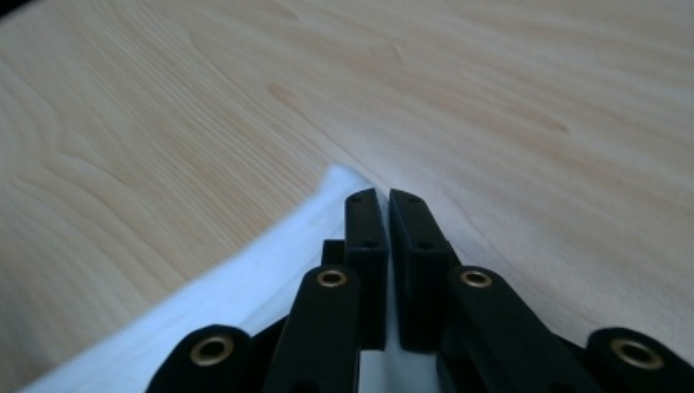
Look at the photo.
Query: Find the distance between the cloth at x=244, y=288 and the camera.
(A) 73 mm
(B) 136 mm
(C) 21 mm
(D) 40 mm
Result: B
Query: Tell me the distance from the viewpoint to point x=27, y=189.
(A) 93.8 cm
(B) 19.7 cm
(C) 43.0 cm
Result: B
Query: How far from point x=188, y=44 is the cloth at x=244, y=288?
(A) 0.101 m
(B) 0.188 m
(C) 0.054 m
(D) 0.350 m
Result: B
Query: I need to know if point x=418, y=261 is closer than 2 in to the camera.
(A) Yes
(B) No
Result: B
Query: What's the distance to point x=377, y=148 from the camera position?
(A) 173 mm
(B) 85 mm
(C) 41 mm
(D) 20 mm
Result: A
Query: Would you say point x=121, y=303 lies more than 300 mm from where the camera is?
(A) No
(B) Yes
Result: A
